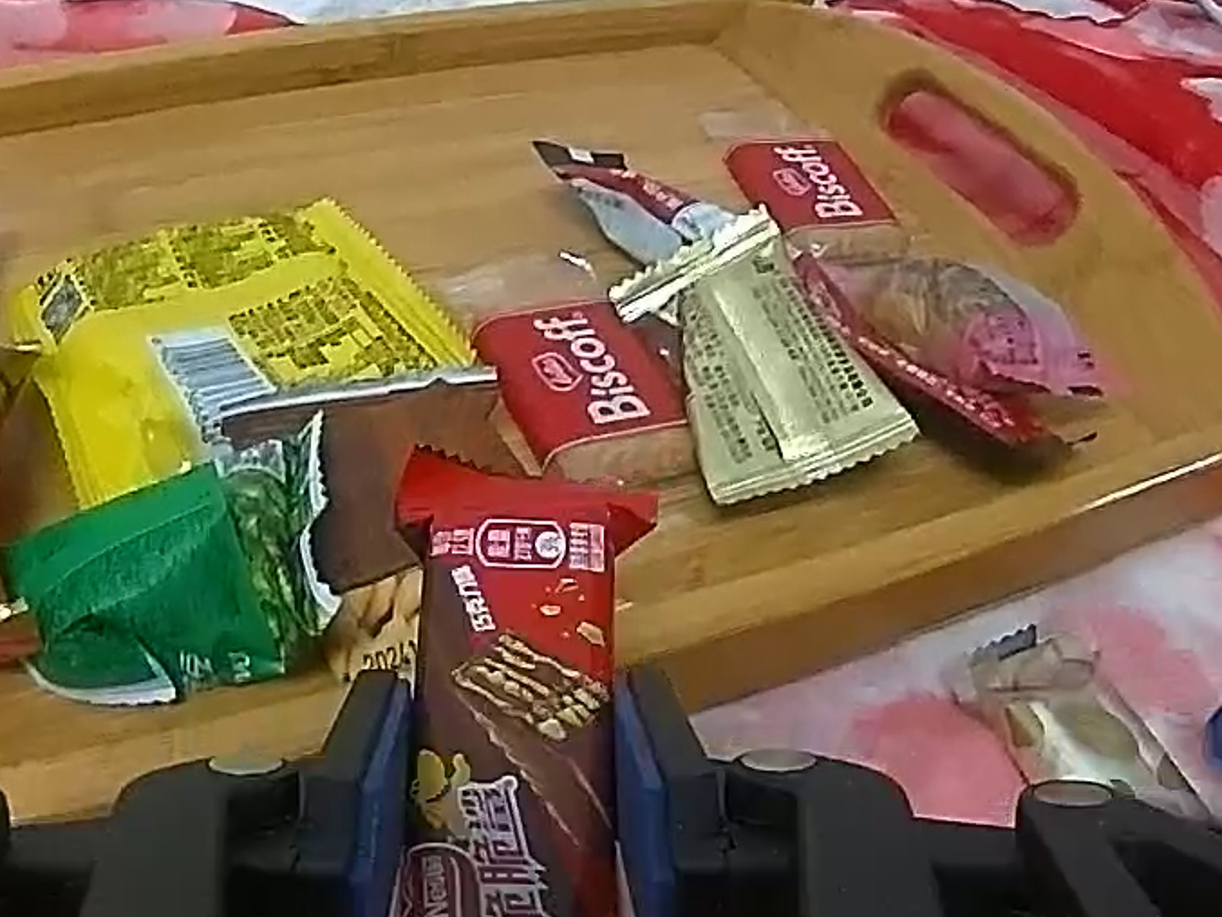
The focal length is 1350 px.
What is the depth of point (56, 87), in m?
0.369
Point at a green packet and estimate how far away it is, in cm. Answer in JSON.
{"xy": [181, 588], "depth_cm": 20.7}
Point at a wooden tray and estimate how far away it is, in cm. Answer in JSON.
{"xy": [413, 122], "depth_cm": 38.8}
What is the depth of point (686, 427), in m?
0.273
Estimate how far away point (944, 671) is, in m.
0.244
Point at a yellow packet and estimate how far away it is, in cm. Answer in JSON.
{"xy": [161, 335], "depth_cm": 26.8}
